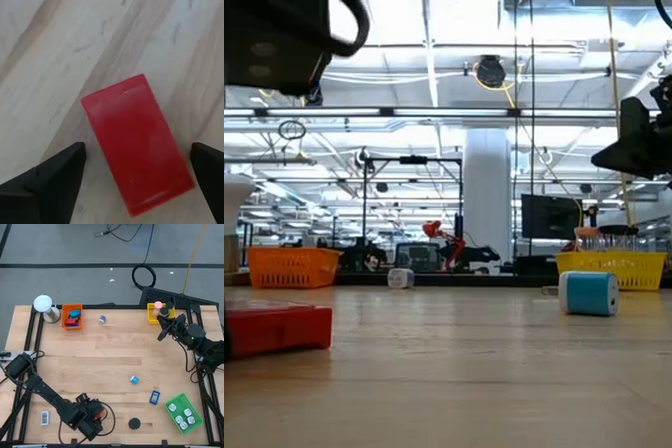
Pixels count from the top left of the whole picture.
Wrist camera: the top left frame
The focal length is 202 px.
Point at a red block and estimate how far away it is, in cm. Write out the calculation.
Pixel: (137, 143)
Endpoints: (112, 85), (164, 202)
Apparent size = sqrt((164 - 112)**2 + (202 - 85)**2) = 128 px
Real size ~ 5.9 cm
Distance = focal length * real size / apparent size = 202 * 5.9 / 128 = 9.3 cm
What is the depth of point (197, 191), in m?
0.110
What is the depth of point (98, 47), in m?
0.117
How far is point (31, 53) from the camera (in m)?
0.116
